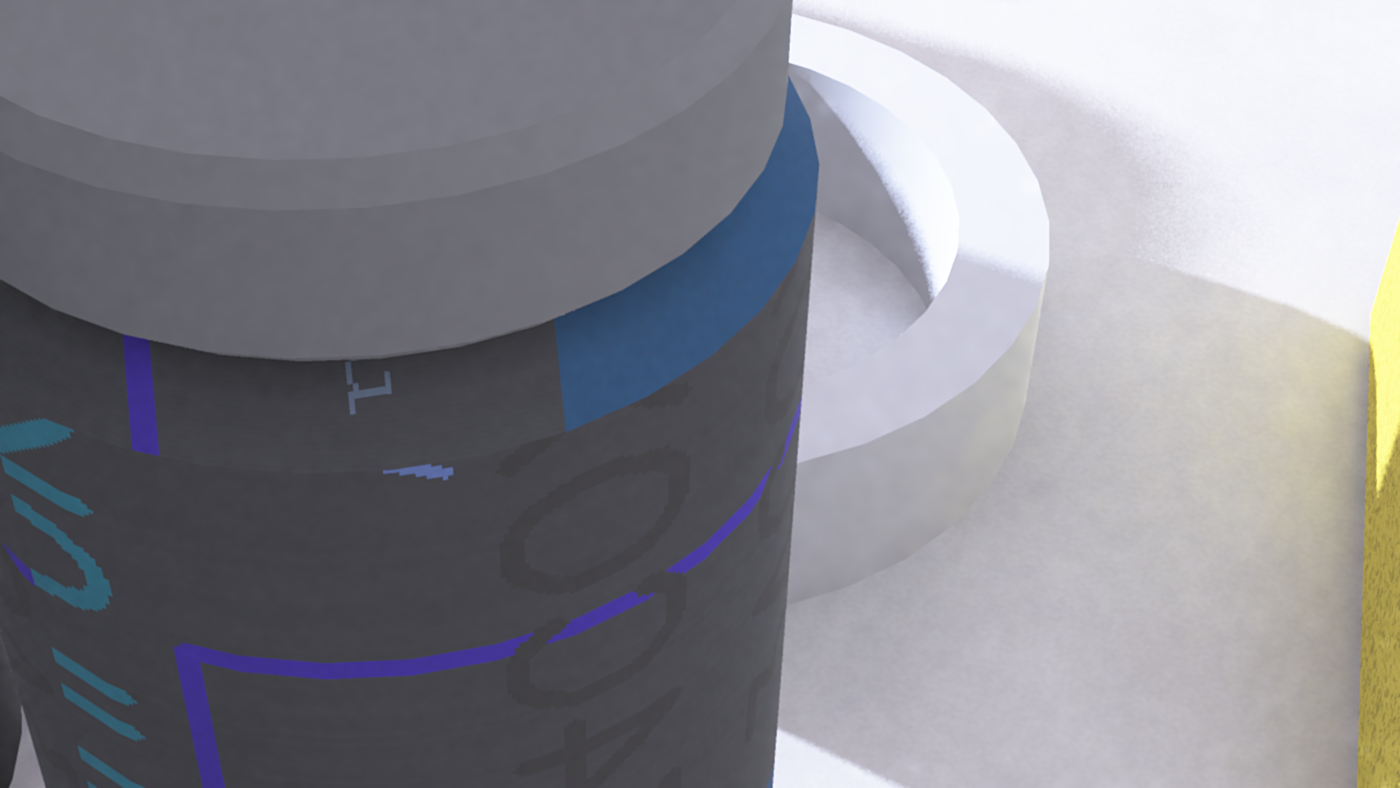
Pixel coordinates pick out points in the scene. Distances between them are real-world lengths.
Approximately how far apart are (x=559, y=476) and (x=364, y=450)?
1.3 cm

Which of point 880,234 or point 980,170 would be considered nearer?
point 980,170

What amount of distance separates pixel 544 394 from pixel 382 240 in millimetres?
16

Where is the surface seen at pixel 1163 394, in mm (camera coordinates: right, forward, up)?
(62, 295, 0)

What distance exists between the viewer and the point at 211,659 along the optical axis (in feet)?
0.478

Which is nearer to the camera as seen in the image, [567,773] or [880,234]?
[567,773]

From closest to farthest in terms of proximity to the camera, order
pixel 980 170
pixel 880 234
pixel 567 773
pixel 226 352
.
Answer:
pixel 226 352 → pixel 567 773 → pixel 980 170 → pixel 880 234

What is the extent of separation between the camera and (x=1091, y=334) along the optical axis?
0.304 m

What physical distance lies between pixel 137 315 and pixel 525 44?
28mm

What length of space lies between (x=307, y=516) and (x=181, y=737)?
0.088 feet

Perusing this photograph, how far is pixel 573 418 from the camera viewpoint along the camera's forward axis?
13.6 centimetres

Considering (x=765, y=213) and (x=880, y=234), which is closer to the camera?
(x=765, y=213)

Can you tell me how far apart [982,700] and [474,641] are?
122mm

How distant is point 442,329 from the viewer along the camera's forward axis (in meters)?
0.130

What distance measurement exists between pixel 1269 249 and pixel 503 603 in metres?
0.203

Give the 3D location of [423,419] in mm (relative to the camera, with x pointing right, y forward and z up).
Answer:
(-17, 134, -2)

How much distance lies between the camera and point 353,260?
125 mm

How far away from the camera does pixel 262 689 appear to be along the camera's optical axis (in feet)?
0.482

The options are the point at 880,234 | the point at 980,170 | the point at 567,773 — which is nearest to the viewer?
the point at 567,773

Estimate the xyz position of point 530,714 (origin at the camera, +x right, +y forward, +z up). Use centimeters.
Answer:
(-1.2, 15.2, -2.2)

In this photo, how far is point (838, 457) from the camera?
25.2 cm

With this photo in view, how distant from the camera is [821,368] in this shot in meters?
0.298

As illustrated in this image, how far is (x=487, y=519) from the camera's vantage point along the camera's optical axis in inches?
5.43
